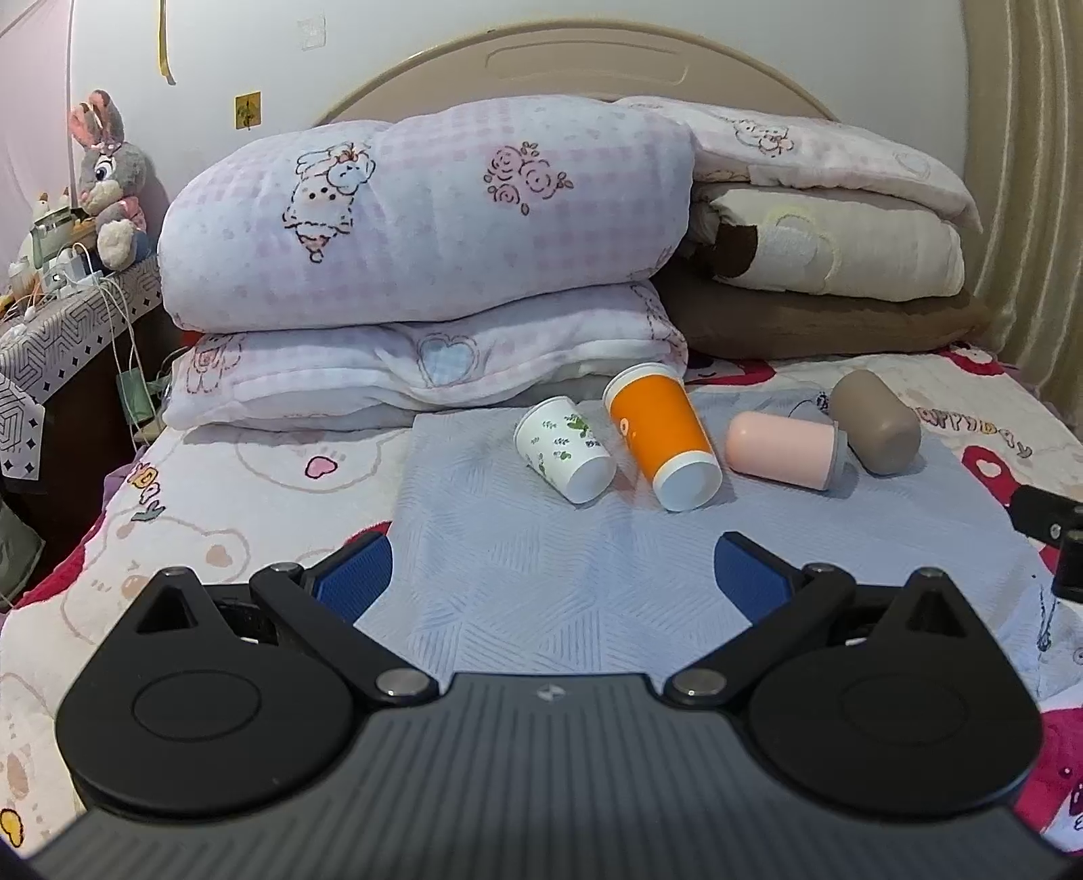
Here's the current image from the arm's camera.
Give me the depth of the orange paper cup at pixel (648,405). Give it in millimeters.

~464 mm

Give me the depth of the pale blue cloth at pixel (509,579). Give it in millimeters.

~378 mm

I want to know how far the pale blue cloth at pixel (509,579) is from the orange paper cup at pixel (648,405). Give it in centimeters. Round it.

~20 cm

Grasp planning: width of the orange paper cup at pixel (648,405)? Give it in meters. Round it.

~0.07 m

